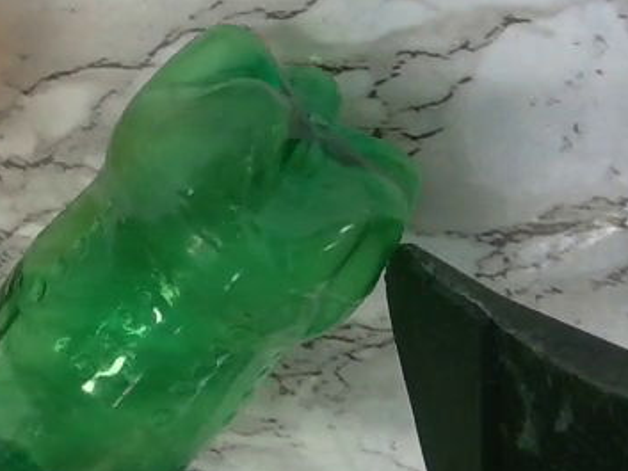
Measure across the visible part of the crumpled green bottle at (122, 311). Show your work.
Physical size ≈ 5.8 cm
Endpoints: (42, 231), (230, 419)
Apparent size = √((230 − 42)² + (419 − 231)²) = 266 px
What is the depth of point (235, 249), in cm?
12.8
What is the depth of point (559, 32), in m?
0.148
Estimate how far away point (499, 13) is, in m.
0.150
